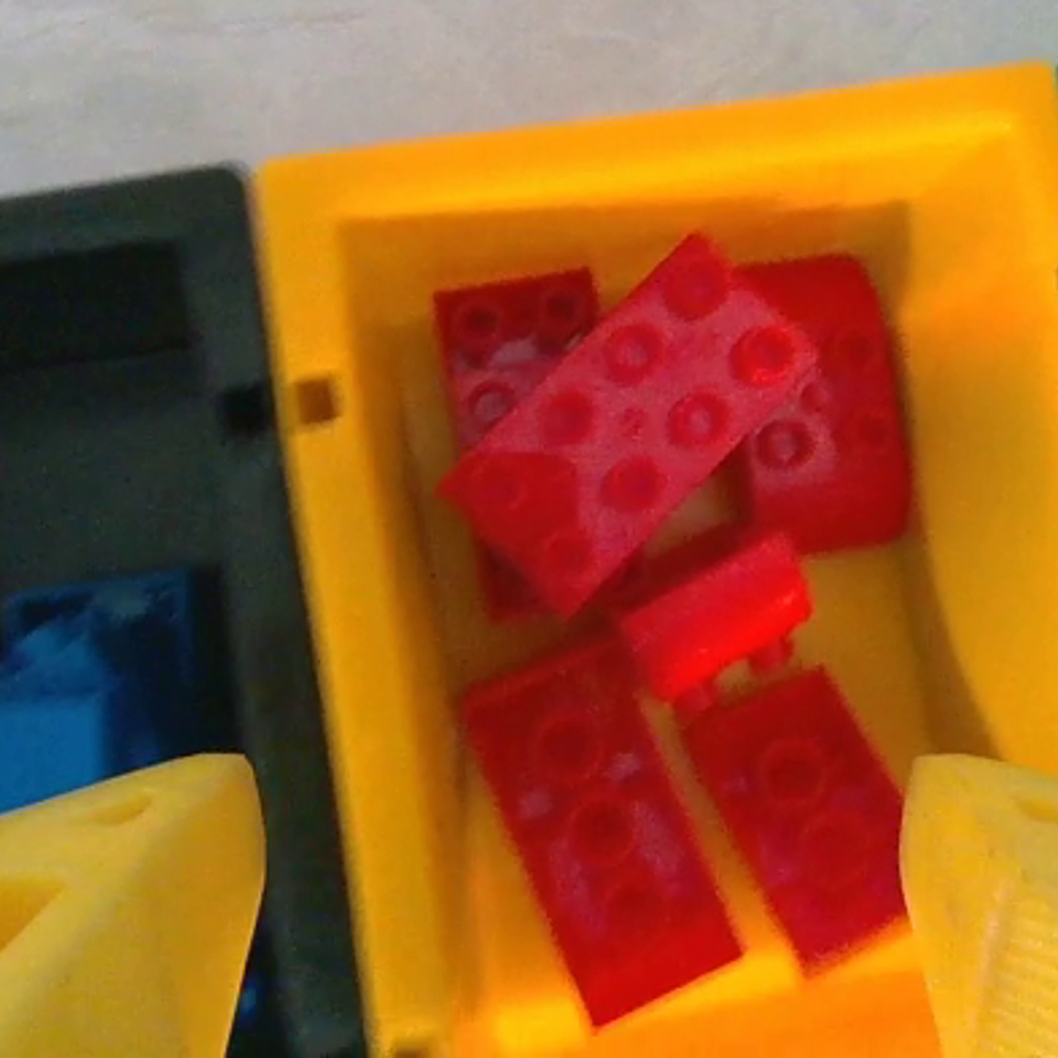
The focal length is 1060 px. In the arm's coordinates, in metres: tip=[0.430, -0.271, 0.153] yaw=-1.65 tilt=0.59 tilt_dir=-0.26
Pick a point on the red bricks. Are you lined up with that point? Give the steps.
Red bricks: at (631, 426)
Going straight down, the gripper lands at: (513, 676)
Error right in the picture ≈ 0.019 m
Error up in the picture ≈ 0.044 m
Picture right, in the arm's axes = (cos(yaw), sin(yaw)) = (cos(-1.65), sin(-1.65)) = (-0.079, -0.997)
Picture up, in the arm's axes = (-sin(yaw), cos(yaw)) = (0.997, -0.079)
Move = error right × picture right + error up × picture up = 0.019 × (-0.079, -0.997) + 0.044 × (0.997, -0.079) = (0.042, -0.022) m
Target = tip + move = (0.430, -0.271) + (0.042, -0.022) = (0.472, -0.293) m
Distance to move = √(0.042² + (-0.022)²) = 0.047 m
Lined up (within 0.02 m)? 0.047 ≥ 0.02, so no
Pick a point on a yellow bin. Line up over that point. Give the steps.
Yellow bin: at (1000, 442)
Going straight down, the gripper lands at: (513, 676)
Error right in the picture ≈ 0.081 m
Error up in the picture ≈ 0.040 m
Picture right, in the arm's axes = (cos(yaw), sin(yaw)) = (cos(-1.65), sin(-1.65)) = (-0.079, -0.997)
Picture up, in the arm's axes = (-sin(yaw), cos(yaw)) = (0.997, -0.079)
Move = error right × picture right + error up × picture up = 0.081 × (-0.079, -0.997) + 0.040 × (0.997, -0.079) = (0.033, -0.084) m
Target = tip + move = (0.430, -0.271) + (0.033, -0.084) = (0.463, -0.355) m
Distance to move = √(0.033² + (-0.084)²) = 0.090 m
Lined up to begin with (within 0.02 m)? 0.090 ≥ 0.02, so no
